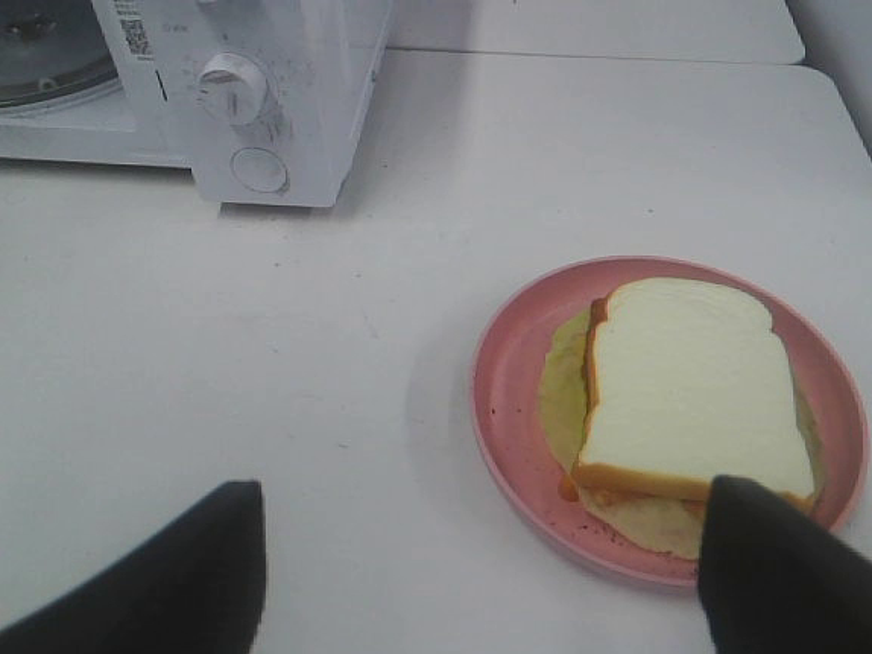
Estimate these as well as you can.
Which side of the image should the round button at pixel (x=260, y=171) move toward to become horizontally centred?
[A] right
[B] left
A
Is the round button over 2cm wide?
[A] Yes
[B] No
A
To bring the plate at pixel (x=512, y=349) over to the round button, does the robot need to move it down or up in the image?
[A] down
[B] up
B
